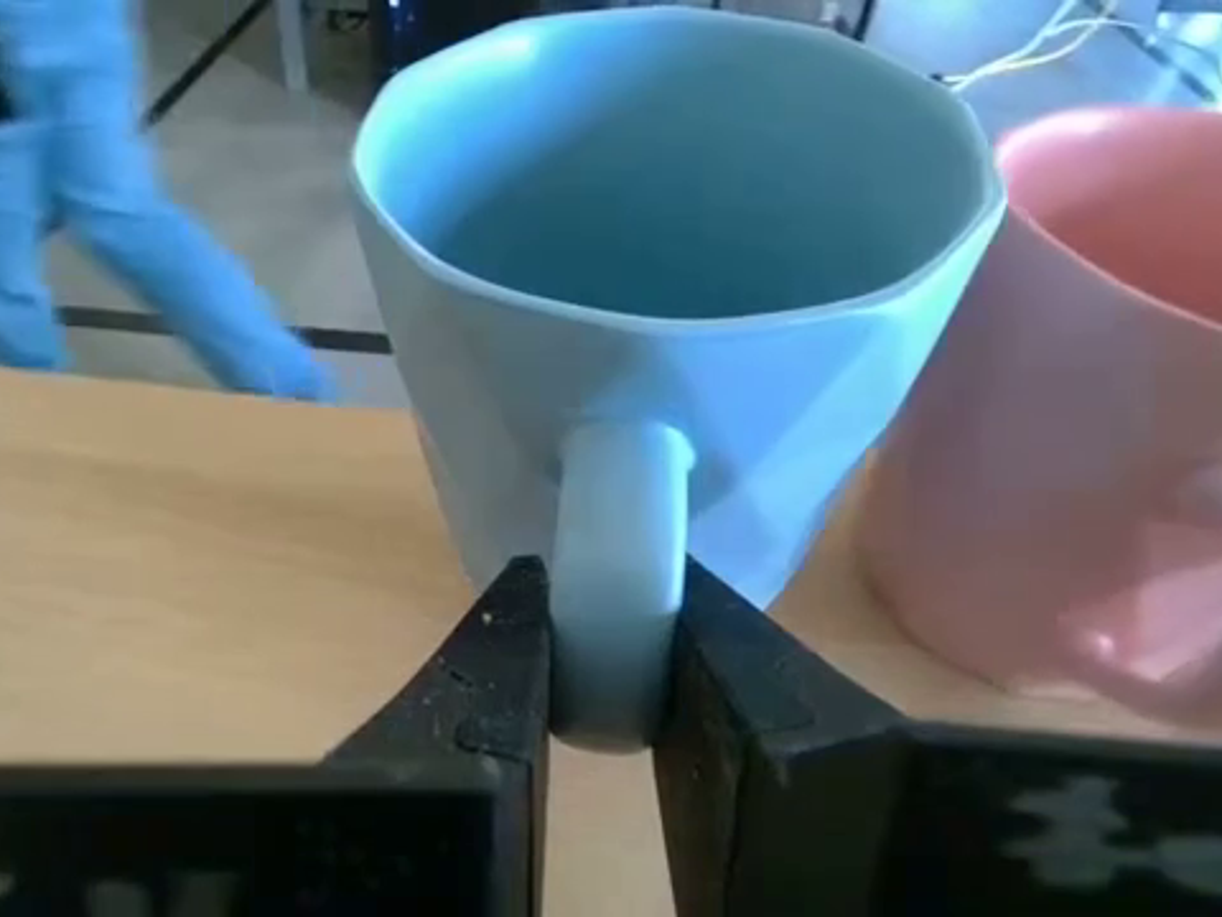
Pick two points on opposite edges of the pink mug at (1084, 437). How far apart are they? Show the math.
Real span ≈ 11.3 cm
Endpoints: (1084, 110), (1084, 694)
Span in pixels = 694 - 110 = 584 px
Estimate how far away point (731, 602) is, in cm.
8.7
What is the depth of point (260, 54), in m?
2.923
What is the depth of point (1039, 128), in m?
0.157
